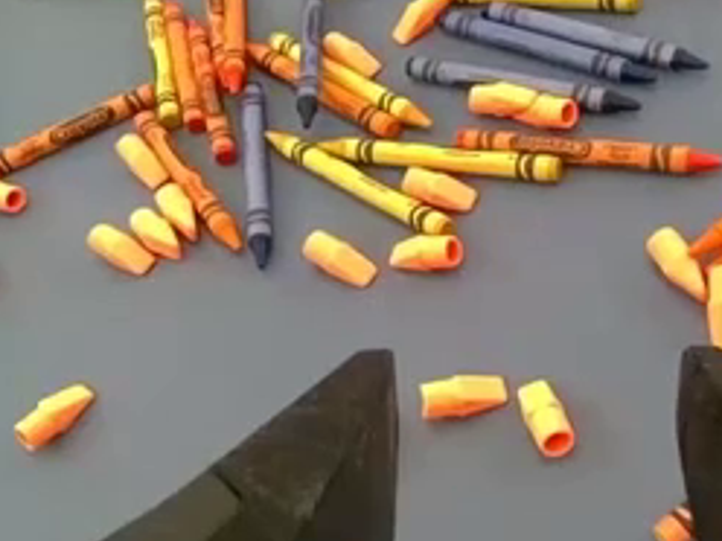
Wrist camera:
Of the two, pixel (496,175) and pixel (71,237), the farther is pixel (71,237).
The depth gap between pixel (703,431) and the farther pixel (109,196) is 0.285 m.
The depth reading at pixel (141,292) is 0.346 m.
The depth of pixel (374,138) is 0.353 m.
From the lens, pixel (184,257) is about 0.349 m away.
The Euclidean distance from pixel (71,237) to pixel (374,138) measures 0.123 m.
